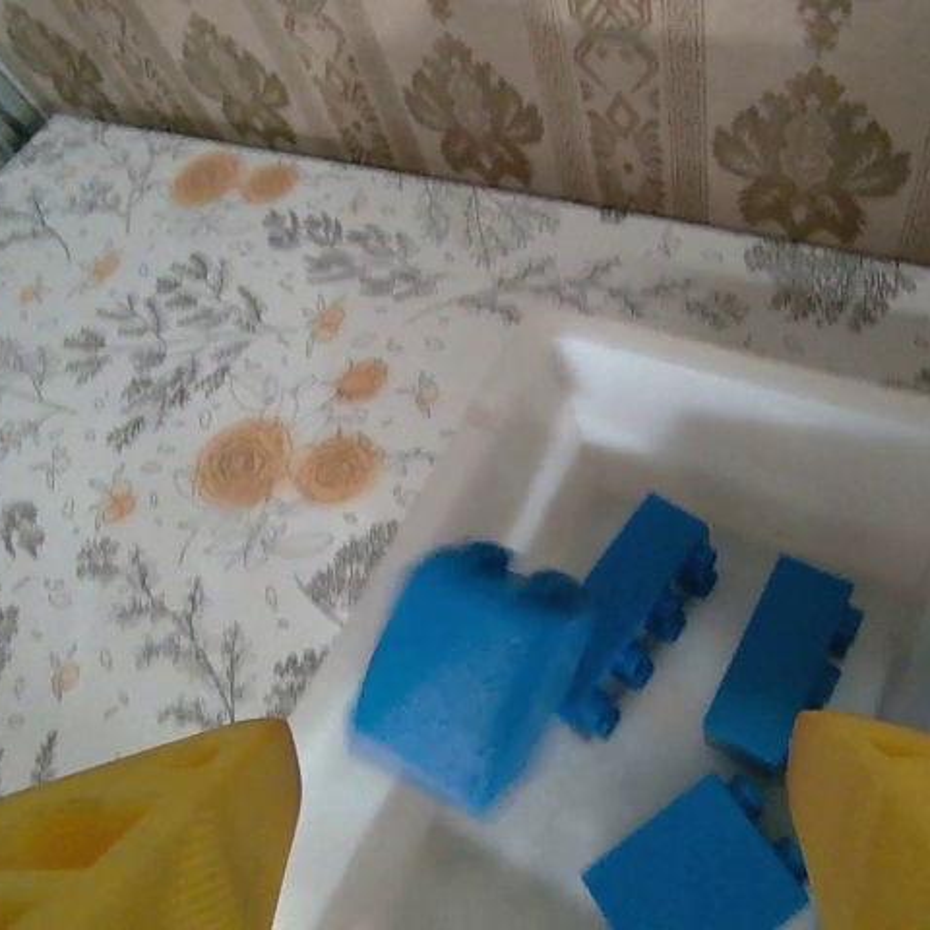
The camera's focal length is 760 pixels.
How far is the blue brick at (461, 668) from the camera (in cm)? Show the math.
Physical span ≈ 4.0 cm
Opposite edges: (384, 633), (555, 711)
Apparent span = √((555 - 384)² + (711 - 633)²) = 188 px
Distance from the camera = focal length × physical span / apparent span = 760 × 4.0 / 188 = 16.2 cm
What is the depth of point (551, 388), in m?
0.192
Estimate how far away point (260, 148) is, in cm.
38.6
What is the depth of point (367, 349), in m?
0.303
